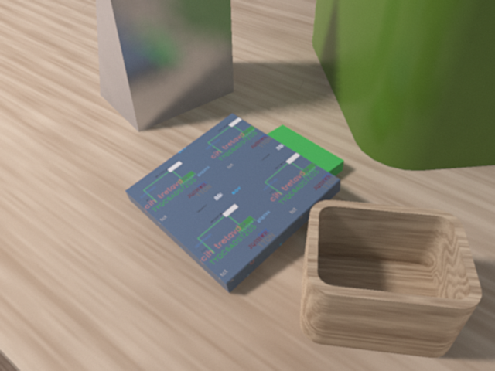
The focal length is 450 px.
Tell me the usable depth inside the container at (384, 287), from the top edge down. Roughly 1.5 inches.
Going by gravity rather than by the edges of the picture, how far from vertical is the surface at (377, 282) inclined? Roughly 90°.
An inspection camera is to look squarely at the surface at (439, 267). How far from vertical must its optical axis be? Roughly 90°.
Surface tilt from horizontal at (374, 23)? Roughly 90°.
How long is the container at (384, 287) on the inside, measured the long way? Roughly 2.5 inches.
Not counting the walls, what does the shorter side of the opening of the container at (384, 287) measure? Roughly 1.8 inches.
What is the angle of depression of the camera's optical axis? Roughly 44°.
